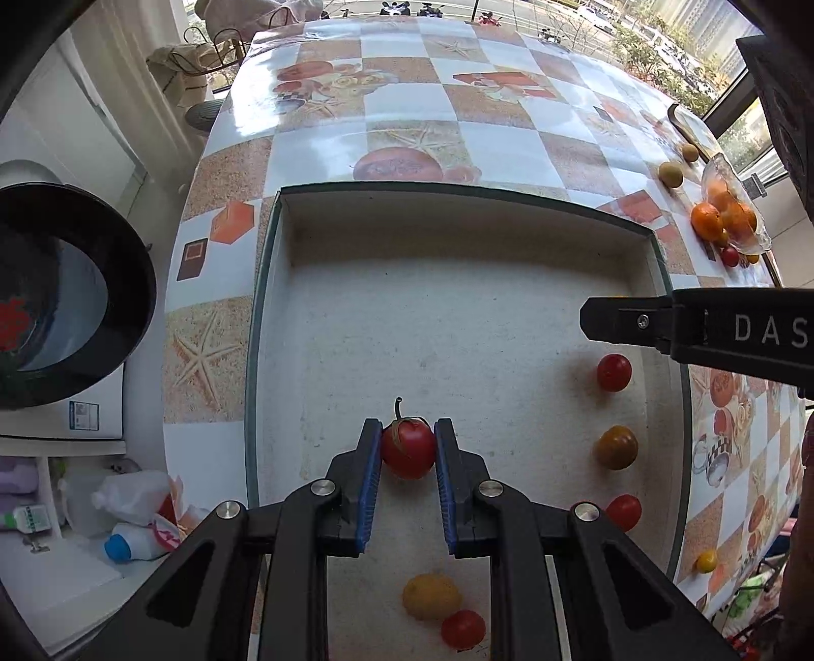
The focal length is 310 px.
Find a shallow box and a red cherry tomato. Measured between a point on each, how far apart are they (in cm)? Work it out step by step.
Shallow box: pixel (458, 304), depth ≈ 14.9 cm
Red cherry tomato: pixel (407, 449), depth ≈ 10.9 cm
Difference in the image plane ≈ 6.2 cm
Depth difference = 14.9 − 10.9 = 4.0 cm
Distance = √(difference in the image plane² + depth difference²) = √(6.2² + 4.0²) = 7.4 cm
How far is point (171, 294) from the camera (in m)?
0.143
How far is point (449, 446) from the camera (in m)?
0.101
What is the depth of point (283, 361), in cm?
13.6
